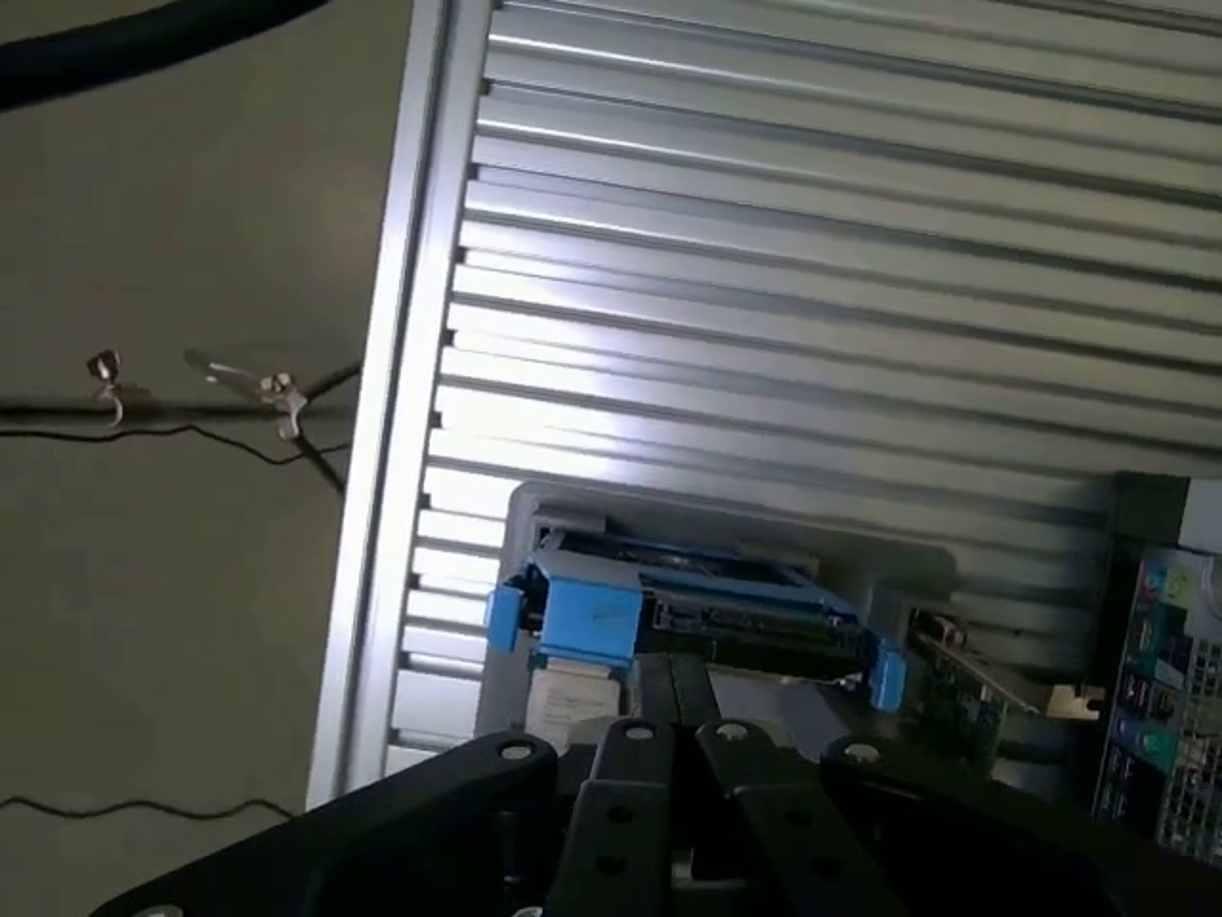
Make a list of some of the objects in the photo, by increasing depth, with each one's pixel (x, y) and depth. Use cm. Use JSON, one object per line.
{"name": "blue and black bracket", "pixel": [606, 600], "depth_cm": 20.7}
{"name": "green circuit board", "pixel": [951, 717], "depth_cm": 31.4}
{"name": "black cable", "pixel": [329, 383], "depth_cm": 82.8}
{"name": "black cable", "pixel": [308, 451], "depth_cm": 93.1}

